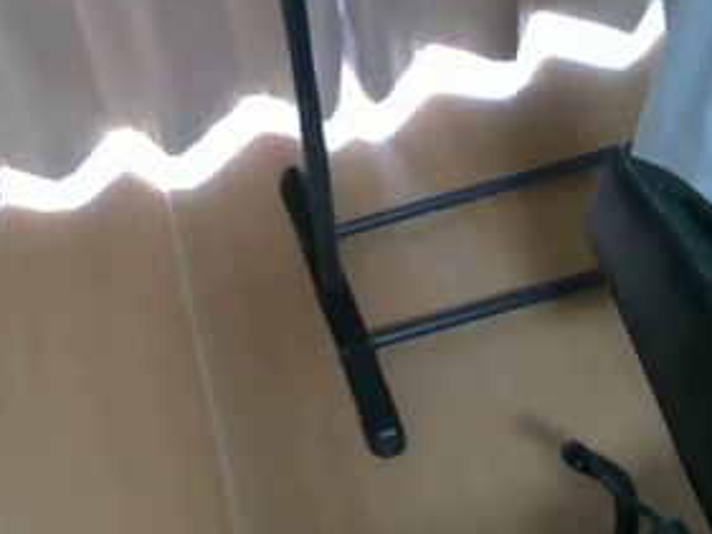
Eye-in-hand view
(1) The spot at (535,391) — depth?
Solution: 90.2 cm
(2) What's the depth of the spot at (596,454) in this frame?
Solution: 83.0 cm
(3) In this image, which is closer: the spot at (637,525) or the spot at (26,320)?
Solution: the spot at (637,525)
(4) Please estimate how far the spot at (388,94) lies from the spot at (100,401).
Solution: 53.3 cm
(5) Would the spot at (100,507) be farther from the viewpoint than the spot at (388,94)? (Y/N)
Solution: N
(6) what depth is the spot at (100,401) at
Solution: 92.4 cm
